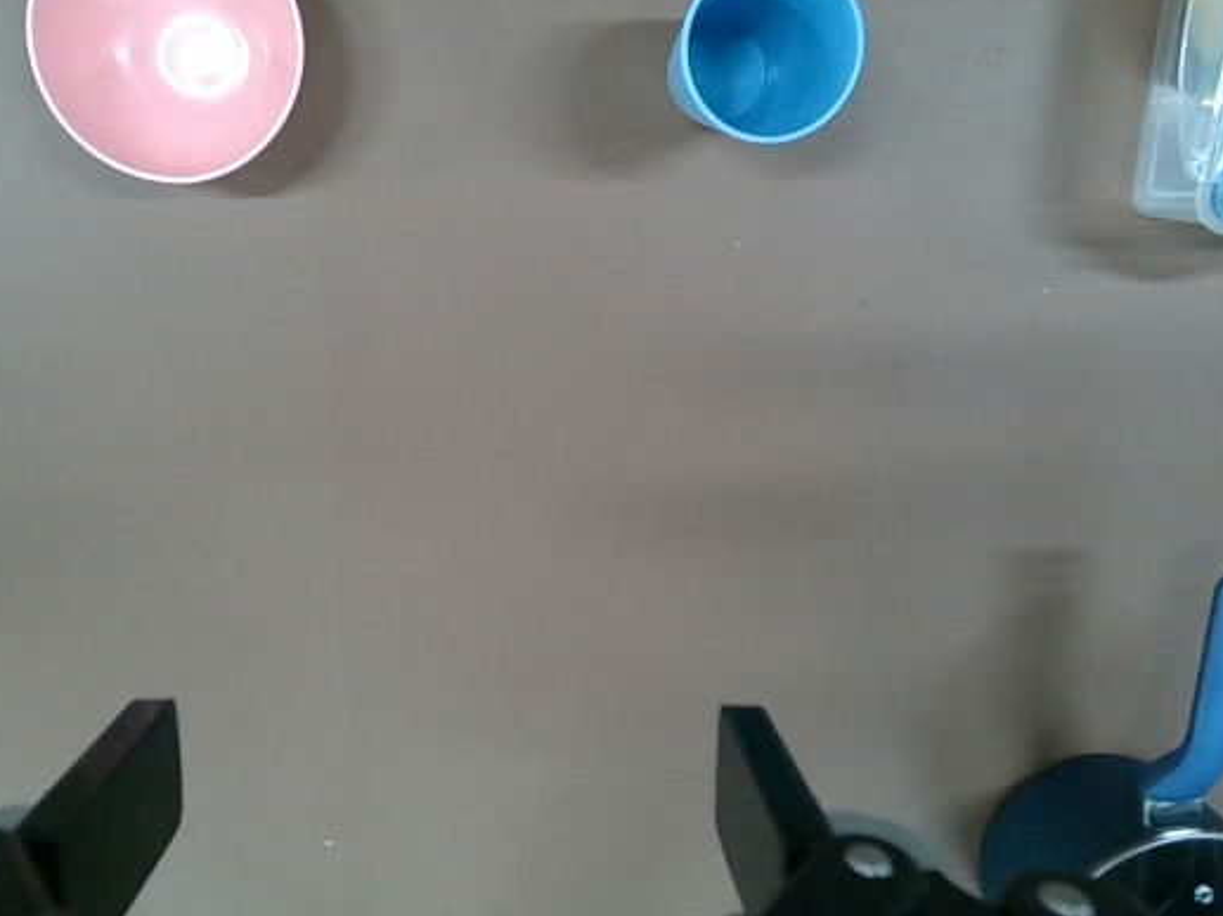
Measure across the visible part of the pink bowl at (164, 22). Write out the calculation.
Physical span ≈ 13.4 cm
Edges: (27, 37), (301, 37)
Span in the image = 301 - 27 = 274 px
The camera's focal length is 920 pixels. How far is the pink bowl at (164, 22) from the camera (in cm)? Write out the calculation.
Depth = focal length × physical span / span in the image = 920 × 13.4 / 274 = 45.0 cm
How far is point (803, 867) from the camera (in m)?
0.106
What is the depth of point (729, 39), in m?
0.503
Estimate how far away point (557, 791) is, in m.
0.611
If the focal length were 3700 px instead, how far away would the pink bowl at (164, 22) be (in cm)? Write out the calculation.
Depth = focal length × physical span / span in the image = 3700 × 13.4 / 274 = 180.9 cm
